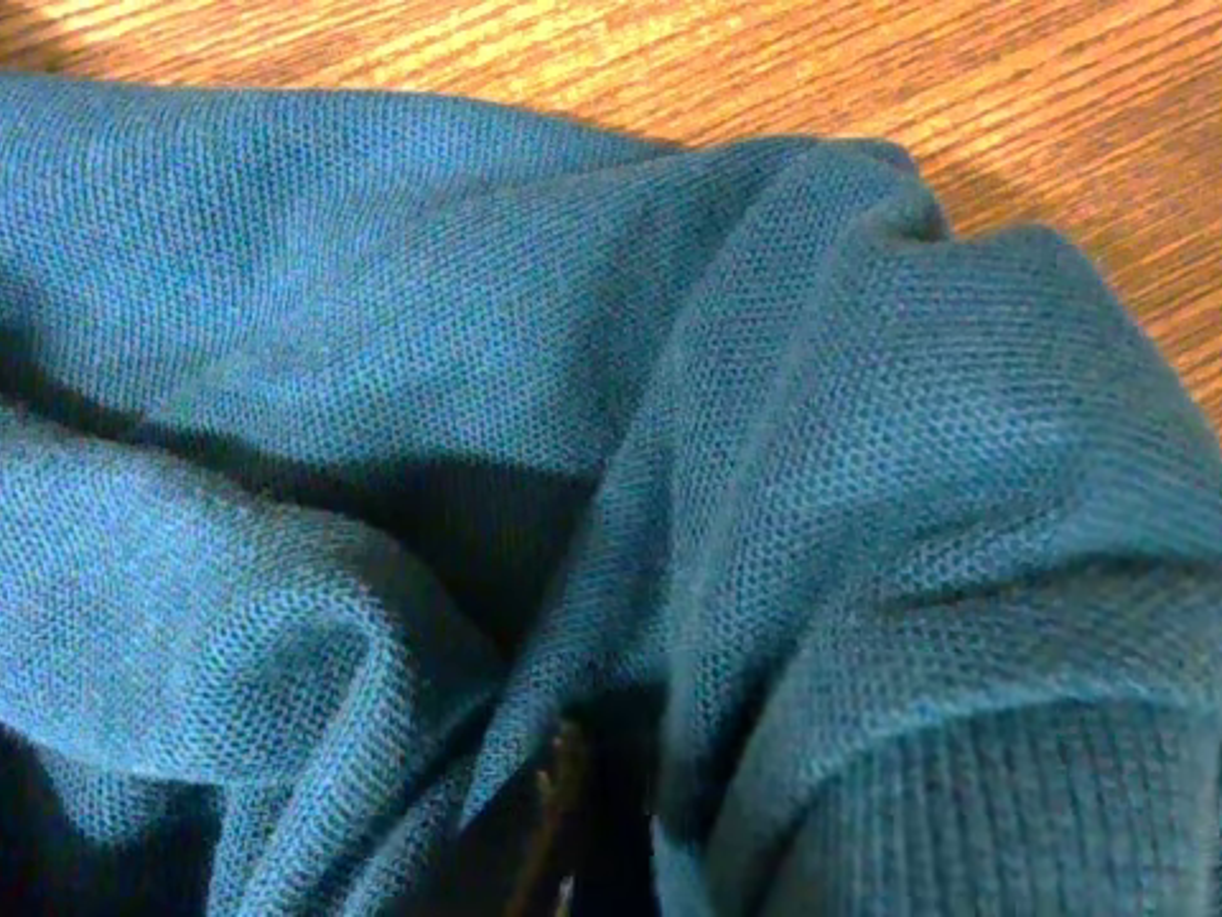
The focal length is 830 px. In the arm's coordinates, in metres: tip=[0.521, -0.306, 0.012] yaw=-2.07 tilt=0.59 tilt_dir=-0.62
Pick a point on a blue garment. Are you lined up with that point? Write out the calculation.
Blue garment: at (479, 419)
Spot straight below the gripper: (721, 758)
Offset right in the picture ≈ -0.031 m
Offset up in the picture ≈ 0.040 m
Picture right, in the arm's axes = (cos(yaw), sin(yaw)) = (cos(-2.07), sin(-2.07)) = (-0.479, -0.878)
Picture up, in the arm's axes = (-sin(yaw), cos(yaw)) = (0.878, -0.479)
Move = offset right * picture right + offset up * picture up = -0.031 * (-0.479, -0.878) + 0.040 * (0.878, -0.479) = (0.050, 0.008) m
Target = tip + move = (0.521, -0.306) + (0.050, 0.008) = (0.571, -0.298) m
Distance to move = sqrt(0.050^2 + 0.008^2) = 0.051 m
Lined up (within 0.02 m)? 0.051 >= 0.02, so no
